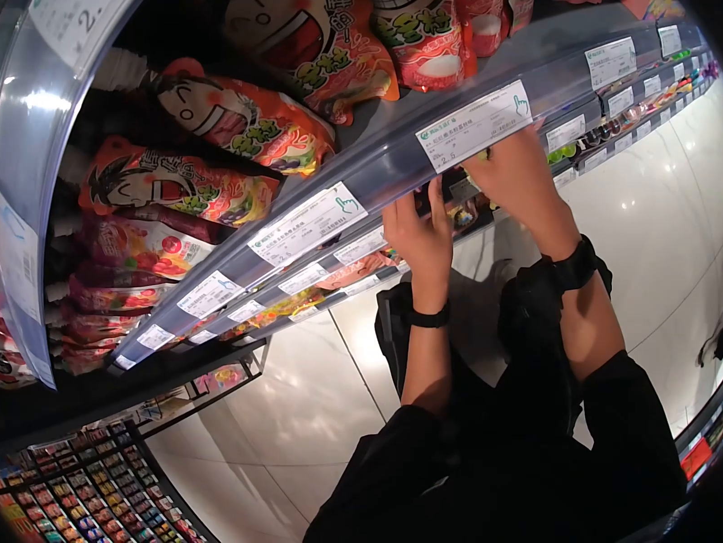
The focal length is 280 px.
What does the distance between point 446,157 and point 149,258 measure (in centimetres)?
25.9

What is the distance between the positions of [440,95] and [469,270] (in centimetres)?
69.0

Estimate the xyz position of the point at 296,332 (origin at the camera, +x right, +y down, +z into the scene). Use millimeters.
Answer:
(-239, 227, 989)

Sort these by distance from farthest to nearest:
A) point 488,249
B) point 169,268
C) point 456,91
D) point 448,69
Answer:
point 488,249, point 169,268, point 456,91, point 448,69

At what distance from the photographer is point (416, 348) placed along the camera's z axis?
38.2 cm

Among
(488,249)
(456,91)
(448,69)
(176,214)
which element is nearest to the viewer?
(448,69)

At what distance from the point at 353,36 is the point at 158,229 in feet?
0.644

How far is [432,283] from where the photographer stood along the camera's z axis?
336 mm

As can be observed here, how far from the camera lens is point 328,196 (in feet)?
0.665

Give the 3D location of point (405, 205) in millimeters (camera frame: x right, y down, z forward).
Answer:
(49, -72, 296)

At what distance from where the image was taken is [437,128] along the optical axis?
17.2cm

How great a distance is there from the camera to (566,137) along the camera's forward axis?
1.081ft

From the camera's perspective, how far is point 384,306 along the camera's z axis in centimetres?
39.0

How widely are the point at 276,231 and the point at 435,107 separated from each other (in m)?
0.158

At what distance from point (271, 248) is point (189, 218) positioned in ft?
0.254

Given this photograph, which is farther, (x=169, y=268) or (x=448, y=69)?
(x=169, y=268)

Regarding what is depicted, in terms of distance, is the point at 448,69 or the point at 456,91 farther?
the point at 456,91

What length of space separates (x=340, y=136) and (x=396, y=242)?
0.157 meters

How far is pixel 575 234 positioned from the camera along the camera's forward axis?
0.213m

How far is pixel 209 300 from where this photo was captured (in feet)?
0.907

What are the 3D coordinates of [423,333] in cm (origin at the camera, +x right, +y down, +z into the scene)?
(8.5, 8.5, 37.0)

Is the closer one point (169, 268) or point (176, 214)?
point (176, 214)

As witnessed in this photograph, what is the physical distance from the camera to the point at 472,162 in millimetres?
222
